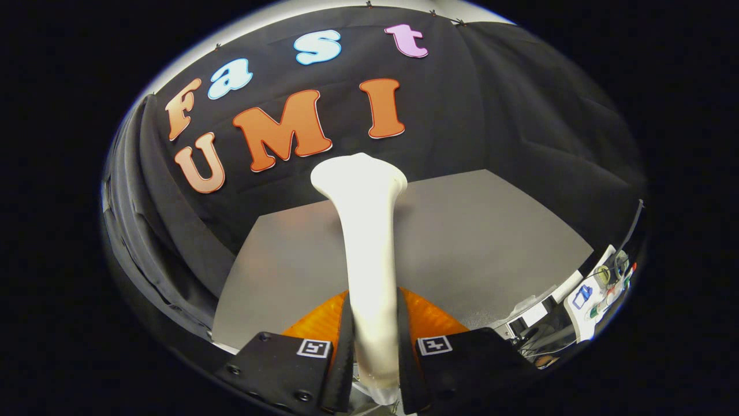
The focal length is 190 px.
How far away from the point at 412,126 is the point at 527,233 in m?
0.812

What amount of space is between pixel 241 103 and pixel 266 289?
81.5 centimetres

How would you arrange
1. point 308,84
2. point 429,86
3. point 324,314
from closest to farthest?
point 324,314
point 308,84
point 429,86

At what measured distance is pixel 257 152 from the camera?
2.054 feet

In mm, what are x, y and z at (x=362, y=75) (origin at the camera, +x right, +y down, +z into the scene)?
(-52, -684, 593)

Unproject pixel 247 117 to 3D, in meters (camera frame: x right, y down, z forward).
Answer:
(-0.523, -0.446, 0.522)

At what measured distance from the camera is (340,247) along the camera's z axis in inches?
9.01

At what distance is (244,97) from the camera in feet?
1.533

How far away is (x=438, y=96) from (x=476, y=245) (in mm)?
927

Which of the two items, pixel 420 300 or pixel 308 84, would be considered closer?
pixel 420 300

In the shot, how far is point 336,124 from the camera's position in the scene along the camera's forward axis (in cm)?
69.1

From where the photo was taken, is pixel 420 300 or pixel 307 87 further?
pixel 307 87

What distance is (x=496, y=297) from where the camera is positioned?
12.2 centimetres

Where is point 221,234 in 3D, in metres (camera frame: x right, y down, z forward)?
(-0.840, 0.143, 0.745)

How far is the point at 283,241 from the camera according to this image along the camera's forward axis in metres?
0.255

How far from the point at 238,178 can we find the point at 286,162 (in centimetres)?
24.6

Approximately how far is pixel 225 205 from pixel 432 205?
0.914m

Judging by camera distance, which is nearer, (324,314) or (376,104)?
(324,314)

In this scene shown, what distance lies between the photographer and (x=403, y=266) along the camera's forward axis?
0.186m

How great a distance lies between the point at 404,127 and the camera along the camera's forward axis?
2.628 feet

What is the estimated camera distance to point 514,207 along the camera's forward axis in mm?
225

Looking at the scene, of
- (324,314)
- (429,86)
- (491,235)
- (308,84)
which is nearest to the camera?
(324,314)
